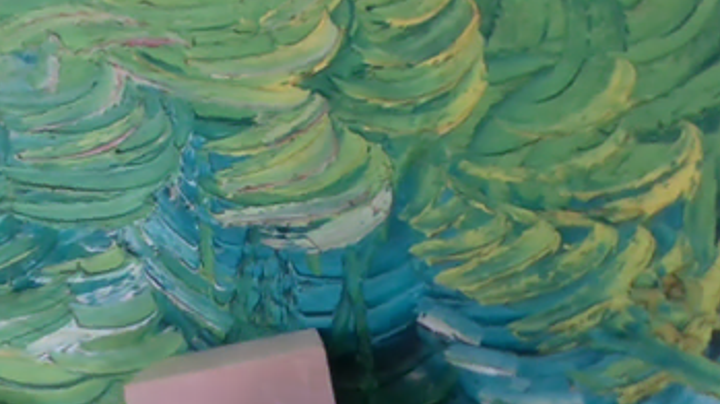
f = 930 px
Next: the spot at x=314, y=367 or the spot at x=494, y=139, which is closer to the camera? Use a full sentence.
In this photo, of the spot at x=314, y=367 and the spot at x=494, y=139, the one closer to the camera is the spot at x=314, y=367.
Let me know the depth of the spot at x=428, y=46. Use a full sentence.
The spot at x=428, y=46 sits 0.329 m from the camera.
I'd like the distance from the camera to the spot at x=586, y=132. Use a full sentence.
The spot at x=586, y=132 lies at roughly 0.332 m from the camera.
Give me the depth of the spot at x=685, y=233. Use a full sentence.
Relative to the camera, the spot at x=685, y=233 sits at a depth of 0.332 m.
Tell me the distance from the viewpoint to the spot at x=322, y=275. Use a full sentence.
In camera coordinates, the spot at x=322, y=275 has a depth of 0.321 m.
